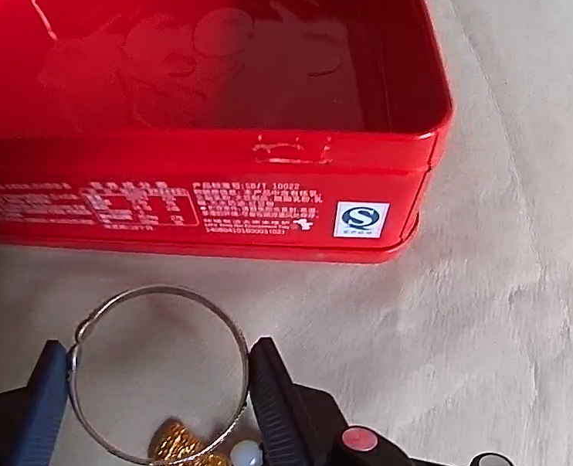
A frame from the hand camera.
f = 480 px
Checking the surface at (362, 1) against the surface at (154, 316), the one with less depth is the surface at (154, 316).
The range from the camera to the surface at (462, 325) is one hundred fifty-six millimetres.
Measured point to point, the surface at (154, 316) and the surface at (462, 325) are one hundred eight millimetres apart.
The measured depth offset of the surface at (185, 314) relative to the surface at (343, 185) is thirty-three millimetres.
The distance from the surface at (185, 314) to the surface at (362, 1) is one hundred eighty-six millimetres.
